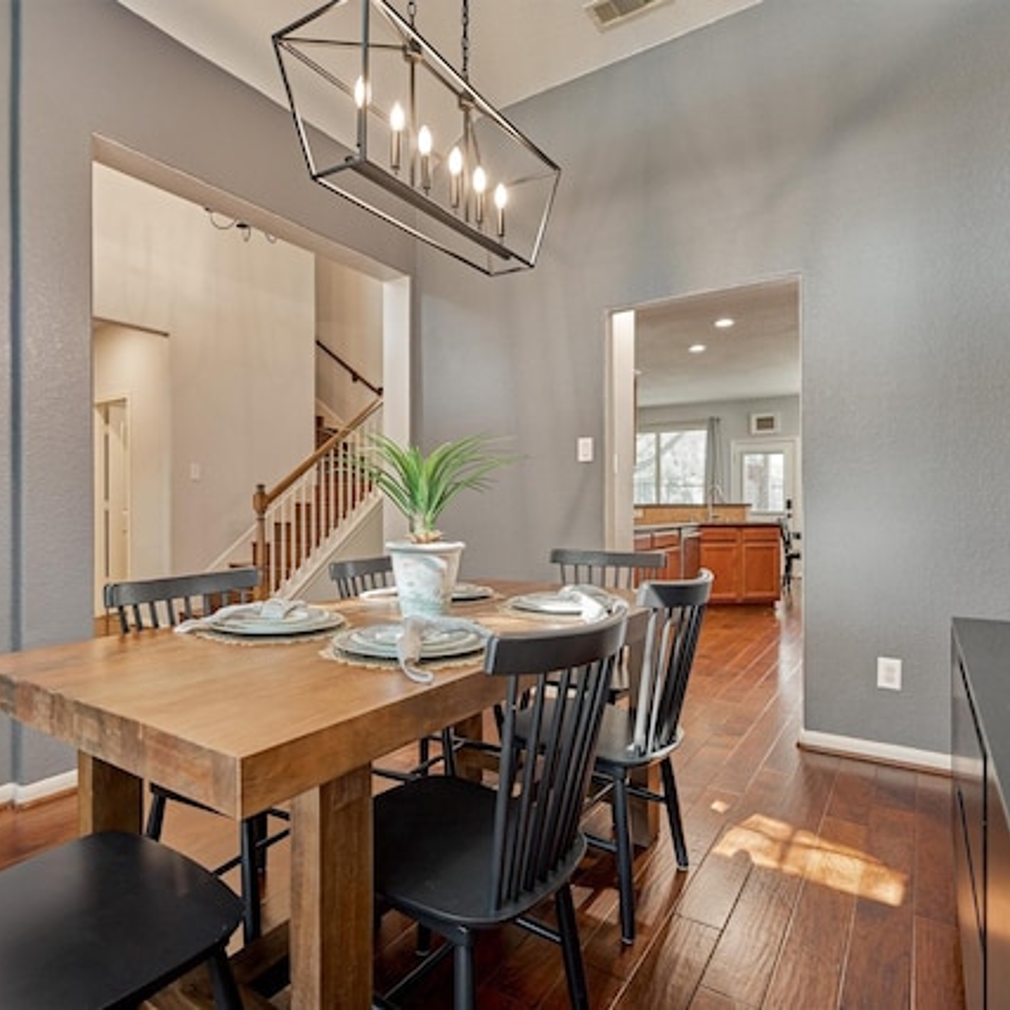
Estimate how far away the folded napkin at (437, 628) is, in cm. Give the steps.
Edges: (396, 643), (487, 643)
Actual size ≈ 16.0 cm
Size in the image = 487 - 396 = 91 px
Focal length ≈ 680 px
Depth = focal length × actual size / size in the image = 680 × 16.0 / 91 = 119.6 cm
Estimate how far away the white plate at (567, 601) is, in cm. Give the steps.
Edges: (510, 600), (612, 609)
Actual size ≈ 26.9 cm
Size in the image = √((612 - 510)² + (609 - 600)²) = 102 px
Depth = focal length × actual size / size in the image = 680 × 26.9 / 102 = 179.3 cm
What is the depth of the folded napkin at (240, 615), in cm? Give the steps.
Edges: (179, 623), (303, 619)
Actual size ≈ 29.0 cm
Size in the image = √((303 - 179)² + (623 - 619)²) = 124 px
Depth = focal length × actual size / size in the image = 680 × 29.0 / 124 = 159.0 cm
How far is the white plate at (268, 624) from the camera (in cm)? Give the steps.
Edges: (208, 627), (343, 619)
Actual size ≈ 30.4 cm
Size in the image = √((343 - 208)² + (627 - 619)²) = 135 px
Depth = focal length × actual size / size in the image = 680 × 30.4 / 135 = 153.1 cm
